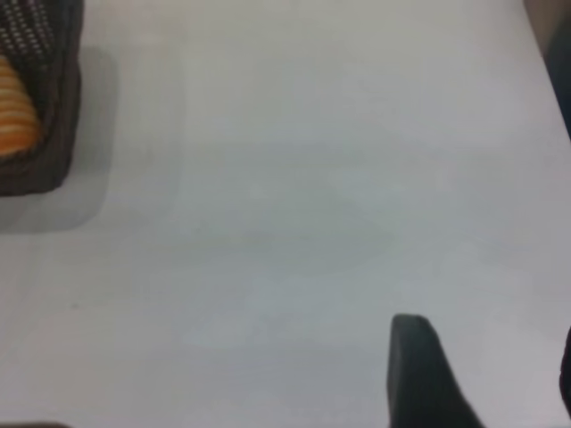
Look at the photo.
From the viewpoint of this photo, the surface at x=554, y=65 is 56 cm away.
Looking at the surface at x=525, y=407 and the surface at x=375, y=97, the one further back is the surface at x=375, y=97.
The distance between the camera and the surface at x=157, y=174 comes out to 48 cm.
